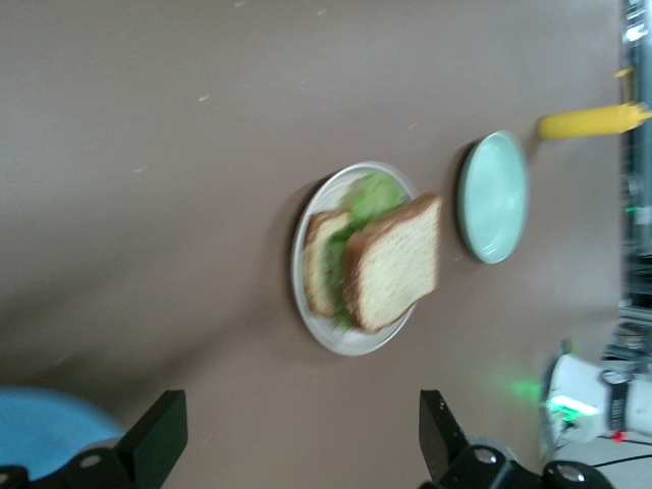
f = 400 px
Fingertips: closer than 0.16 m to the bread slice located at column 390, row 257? no
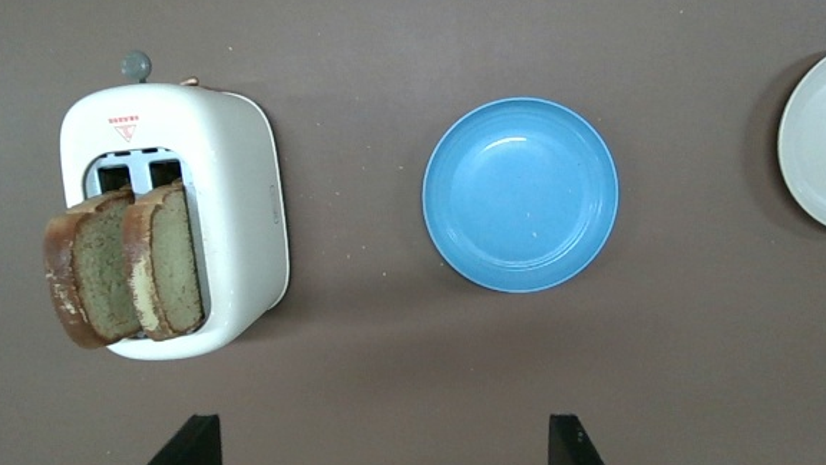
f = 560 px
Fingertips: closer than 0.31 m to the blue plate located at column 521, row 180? no
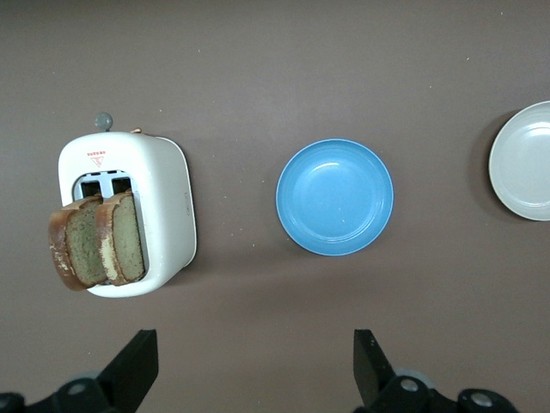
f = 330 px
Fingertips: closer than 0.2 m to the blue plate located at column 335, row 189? no
